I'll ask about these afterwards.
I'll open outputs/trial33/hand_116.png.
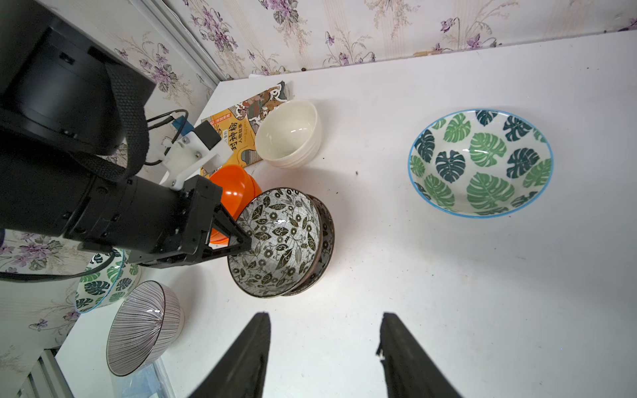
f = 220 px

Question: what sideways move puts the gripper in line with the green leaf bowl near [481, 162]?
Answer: Right: 191 millimetres

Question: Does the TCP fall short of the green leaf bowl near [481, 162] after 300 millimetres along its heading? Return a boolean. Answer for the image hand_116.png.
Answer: False

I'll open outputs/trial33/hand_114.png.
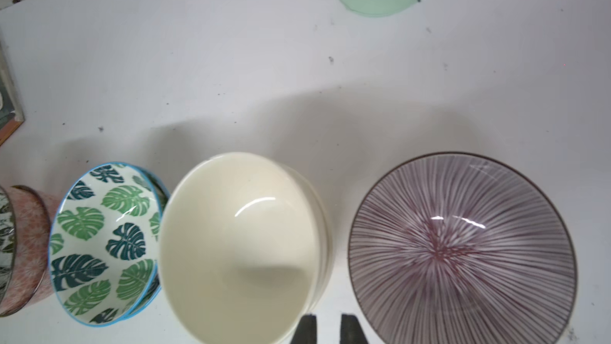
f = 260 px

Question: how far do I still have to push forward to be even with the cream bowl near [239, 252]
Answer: 99 millimetres

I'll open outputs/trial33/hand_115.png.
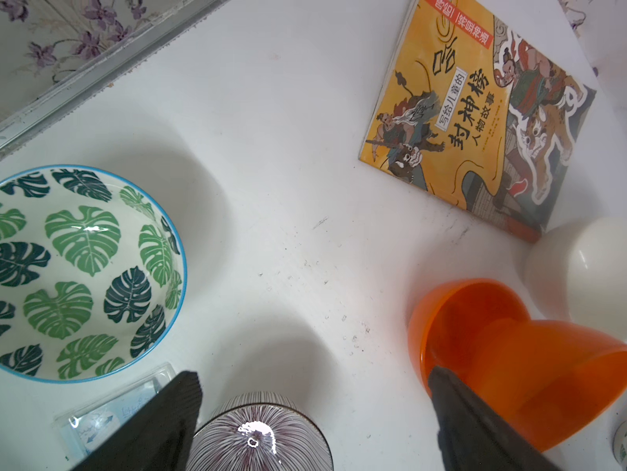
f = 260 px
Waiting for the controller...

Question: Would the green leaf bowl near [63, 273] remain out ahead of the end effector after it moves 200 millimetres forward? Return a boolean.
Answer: False

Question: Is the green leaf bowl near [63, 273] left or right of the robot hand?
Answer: Left

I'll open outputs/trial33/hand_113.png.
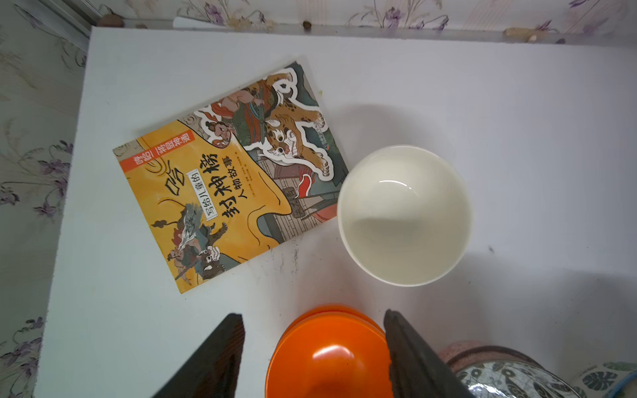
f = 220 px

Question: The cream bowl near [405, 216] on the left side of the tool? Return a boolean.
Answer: False

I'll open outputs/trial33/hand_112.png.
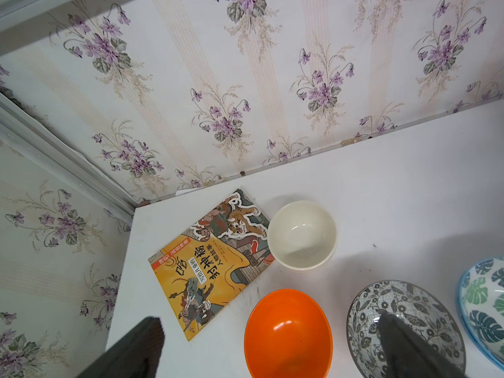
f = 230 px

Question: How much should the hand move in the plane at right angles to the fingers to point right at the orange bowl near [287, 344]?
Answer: Right: 24 millimetres, down: 230 millimetres

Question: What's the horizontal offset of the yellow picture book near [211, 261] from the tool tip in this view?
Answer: Left: 115 millimetres

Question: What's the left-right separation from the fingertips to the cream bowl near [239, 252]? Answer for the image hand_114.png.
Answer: Left: 68 millimetres

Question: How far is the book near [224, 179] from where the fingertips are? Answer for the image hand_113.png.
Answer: 204 millimetres

